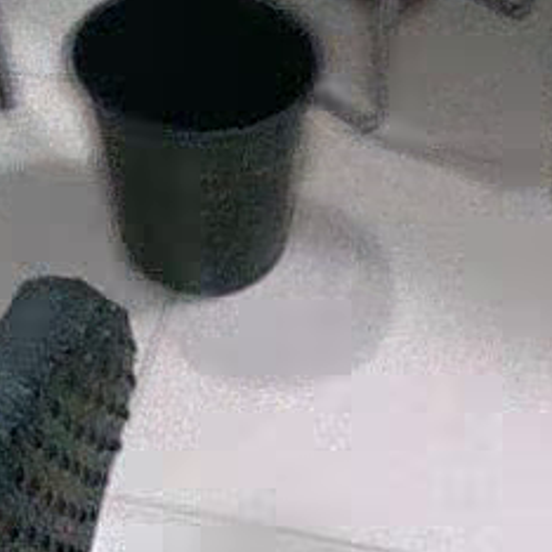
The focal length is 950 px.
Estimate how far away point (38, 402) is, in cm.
7.4
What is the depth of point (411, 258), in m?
0.999
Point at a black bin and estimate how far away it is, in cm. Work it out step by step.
Pixel: (201, 201)
Edges: (107, 162), (308, 102)
Apparent size = sqrt((308 - 107)^2 + (162 - 102)^2) = 210 px
Physical size: about 19.1 cm
Depth = focal length * physical size / apparent size = 950 * 19.1 / 210 = 86.4 cm
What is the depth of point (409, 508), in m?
0.830
